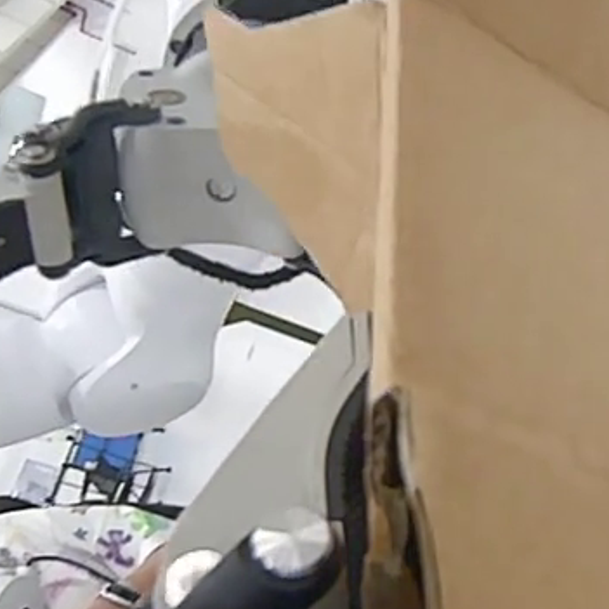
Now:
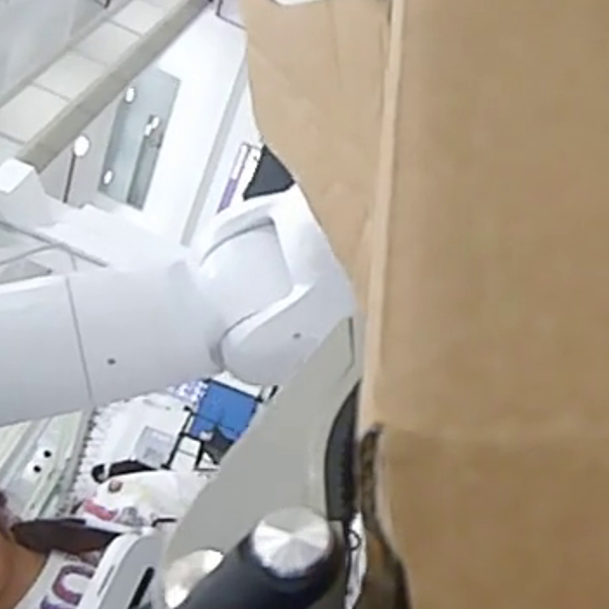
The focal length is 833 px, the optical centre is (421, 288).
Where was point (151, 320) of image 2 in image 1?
out of view
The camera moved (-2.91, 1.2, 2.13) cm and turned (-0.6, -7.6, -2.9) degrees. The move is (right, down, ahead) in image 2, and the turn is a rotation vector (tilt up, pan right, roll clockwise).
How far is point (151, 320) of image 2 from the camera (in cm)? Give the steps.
Same point in image 1: out of view, so can't triangulate
Estimated depth ≈ 49.3 cm
